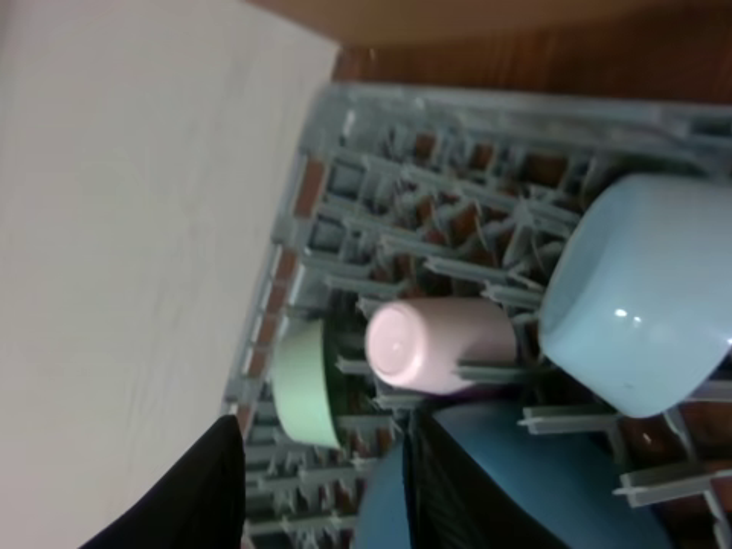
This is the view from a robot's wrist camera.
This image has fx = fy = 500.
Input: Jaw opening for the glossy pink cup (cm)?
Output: approximately 6 cm
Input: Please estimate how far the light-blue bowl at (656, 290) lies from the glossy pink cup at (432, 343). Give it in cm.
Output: approximately 13 cm
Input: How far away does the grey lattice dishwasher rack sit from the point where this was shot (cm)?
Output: approximately 43 cm
